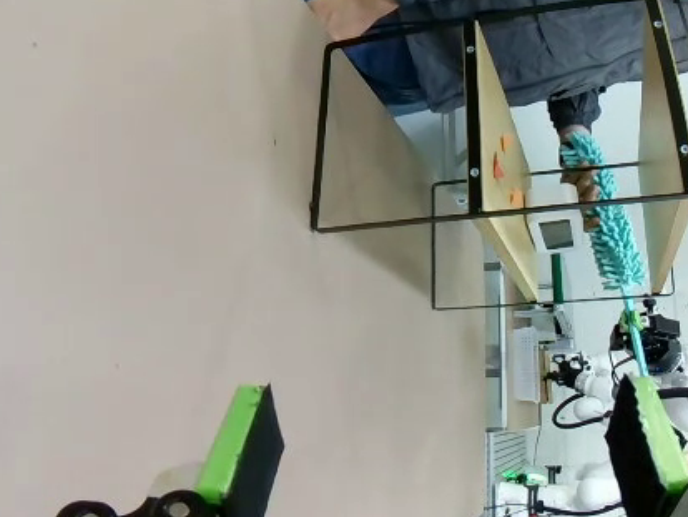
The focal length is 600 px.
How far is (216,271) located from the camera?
415mm

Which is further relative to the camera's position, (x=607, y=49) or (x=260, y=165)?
(x=607, y=49)

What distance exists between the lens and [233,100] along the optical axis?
0.444 meters

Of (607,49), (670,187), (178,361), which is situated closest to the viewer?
(178,361)

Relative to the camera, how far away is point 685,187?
0.418 m

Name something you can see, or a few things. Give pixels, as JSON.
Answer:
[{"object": "shelf", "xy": [496, 137]}]

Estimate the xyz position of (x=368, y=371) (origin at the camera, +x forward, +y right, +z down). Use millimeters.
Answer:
(654, 26, 124)

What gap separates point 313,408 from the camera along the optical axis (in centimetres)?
53.2

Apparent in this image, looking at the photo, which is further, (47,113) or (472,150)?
(472,150)

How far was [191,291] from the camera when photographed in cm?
38.8

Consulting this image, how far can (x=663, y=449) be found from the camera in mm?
104

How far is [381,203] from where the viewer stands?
0.727 meters

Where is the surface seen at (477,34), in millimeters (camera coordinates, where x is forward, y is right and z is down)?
(538, 127, -215)

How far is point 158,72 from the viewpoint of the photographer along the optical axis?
366 millimetres

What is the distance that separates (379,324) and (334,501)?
0.724ft

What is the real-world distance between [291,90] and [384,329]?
314 millimetres

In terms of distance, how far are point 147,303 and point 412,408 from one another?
514 millimetres

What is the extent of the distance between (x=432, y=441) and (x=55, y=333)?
0.677 metres
